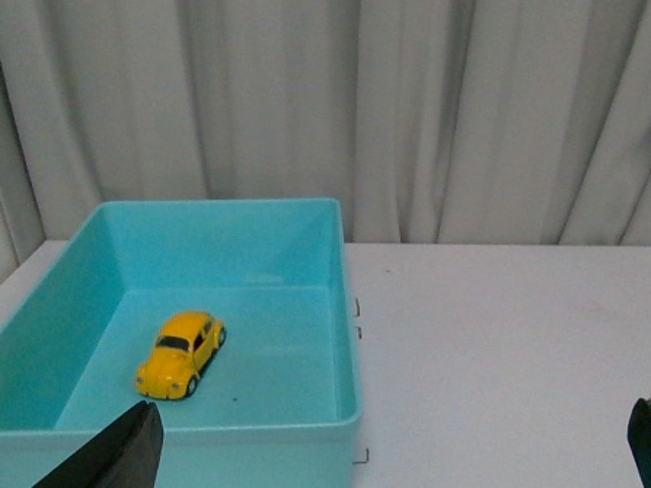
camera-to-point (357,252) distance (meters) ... 0.71
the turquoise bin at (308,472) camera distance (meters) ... 0.32
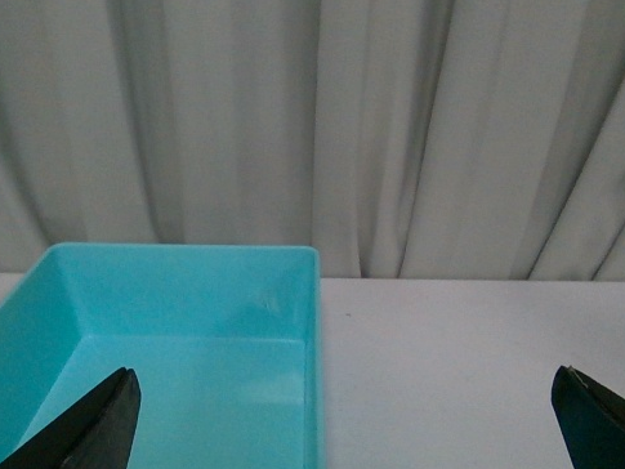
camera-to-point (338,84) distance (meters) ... 0.47
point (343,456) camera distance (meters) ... 0.38
